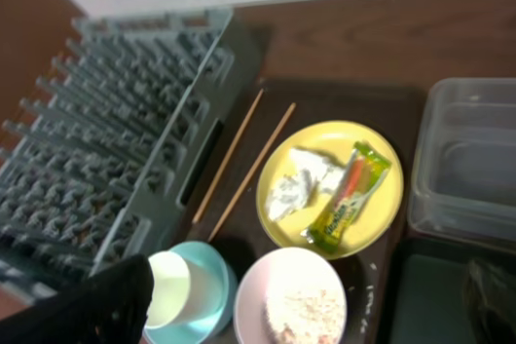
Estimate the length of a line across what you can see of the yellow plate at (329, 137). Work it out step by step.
Physical size: about 18.5 cm
Opposite edges: (263, 170), (399, 205)
Apparent size = sqrt((399 - 263)^2 + (205 - 170)^2) = 140 px
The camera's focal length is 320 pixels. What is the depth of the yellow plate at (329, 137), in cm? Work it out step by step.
Distance from the camera = focal length * physical size / apparent size = 320 * 18.5 / 140 = 42.3 cm
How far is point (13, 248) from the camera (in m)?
0.52
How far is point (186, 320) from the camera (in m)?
0.33
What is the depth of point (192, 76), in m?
0.60
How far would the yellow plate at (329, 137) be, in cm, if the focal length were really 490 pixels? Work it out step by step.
Distance from the camera = focal length * physical size / apparent size = 490 * 18.5 / 140 = 64.8 cm
